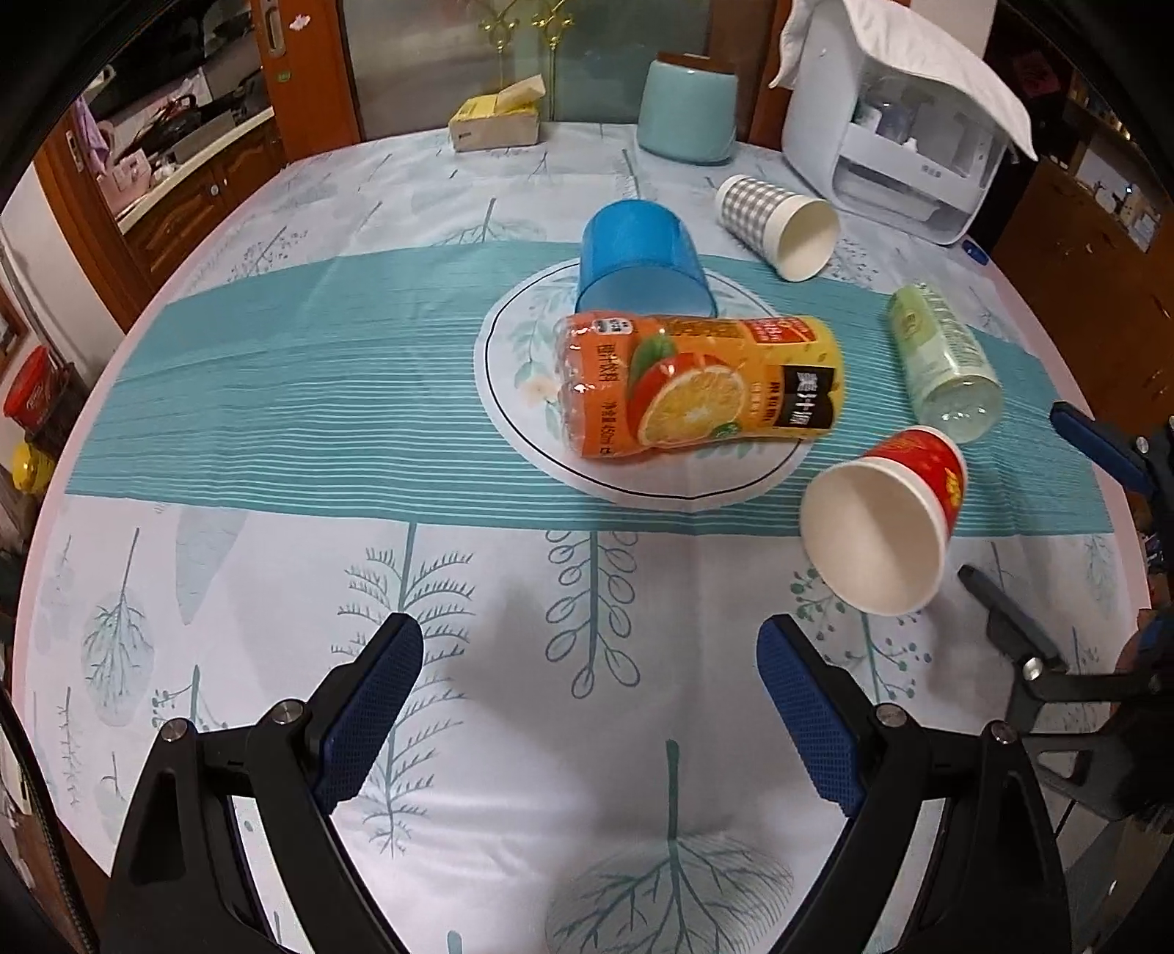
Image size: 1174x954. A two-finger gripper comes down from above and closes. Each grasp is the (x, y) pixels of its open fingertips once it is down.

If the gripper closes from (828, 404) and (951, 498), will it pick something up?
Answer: No

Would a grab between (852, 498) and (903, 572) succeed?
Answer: No

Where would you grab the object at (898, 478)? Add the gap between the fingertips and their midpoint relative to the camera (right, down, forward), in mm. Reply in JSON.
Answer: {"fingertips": [[858, 432], [947, 568]], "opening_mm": 75, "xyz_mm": [142, 0, 164]}

